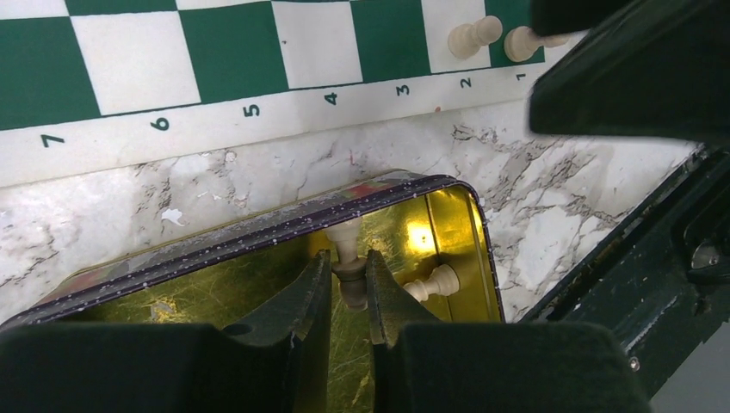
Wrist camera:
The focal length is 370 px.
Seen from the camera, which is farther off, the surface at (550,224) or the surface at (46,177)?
surface at (550,224)

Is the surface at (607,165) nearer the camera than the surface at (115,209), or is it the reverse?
surface at (115,209)

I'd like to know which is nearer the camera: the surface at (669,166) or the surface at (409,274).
surface at (409,274)

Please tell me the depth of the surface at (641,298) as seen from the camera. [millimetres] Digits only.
276

